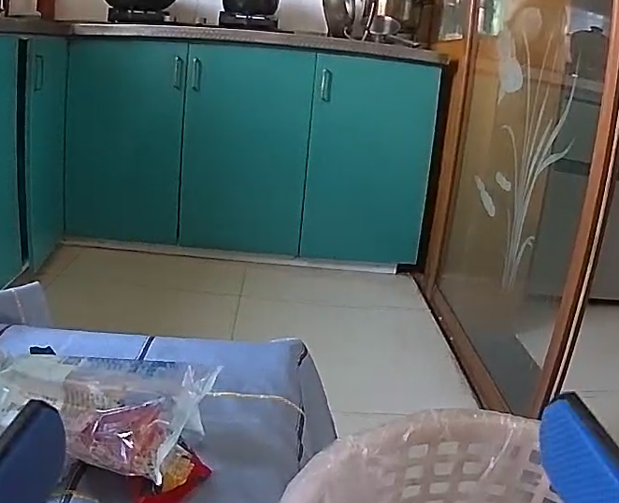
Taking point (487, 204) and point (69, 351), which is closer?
point (69, 351)

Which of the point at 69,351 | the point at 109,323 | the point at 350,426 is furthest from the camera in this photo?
the point at 109,323

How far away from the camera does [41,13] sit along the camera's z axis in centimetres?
203.9

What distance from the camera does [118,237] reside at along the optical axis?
6.436 feet

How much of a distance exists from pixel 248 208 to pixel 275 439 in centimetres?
155.1

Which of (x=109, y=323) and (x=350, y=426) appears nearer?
(x=350, y=426)

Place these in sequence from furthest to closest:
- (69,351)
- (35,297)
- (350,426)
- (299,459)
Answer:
(350,426), (35,297), (69,351), (299,459)

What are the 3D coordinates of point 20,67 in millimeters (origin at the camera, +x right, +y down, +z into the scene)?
(-809, -510, 1406)

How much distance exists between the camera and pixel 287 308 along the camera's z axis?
171.5 cm

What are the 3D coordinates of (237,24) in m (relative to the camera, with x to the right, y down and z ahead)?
(-0.260, -0.815, 1.950)

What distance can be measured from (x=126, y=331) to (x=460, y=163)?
1081 mm

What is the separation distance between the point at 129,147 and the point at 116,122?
9.8cm

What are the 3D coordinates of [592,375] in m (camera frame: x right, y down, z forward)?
(0.809, 0.358, 1.483)

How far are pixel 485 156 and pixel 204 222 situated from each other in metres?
0.975

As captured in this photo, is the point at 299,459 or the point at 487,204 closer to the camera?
the point at 299,459

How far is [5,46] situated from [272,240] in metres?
1.090

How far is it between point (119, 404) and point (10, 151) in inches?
53.35

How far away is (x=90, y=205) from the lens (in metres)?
1.916

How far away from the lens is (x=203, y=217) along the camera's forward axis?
195.4 centimetres

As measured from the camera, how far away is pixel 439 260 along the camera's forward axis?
6.068 feet

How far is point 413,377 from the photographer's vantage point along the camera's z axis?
1.410 meters

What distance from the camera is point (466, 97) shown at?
1.674 m

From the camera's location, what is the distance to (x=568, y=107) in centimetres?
99.8
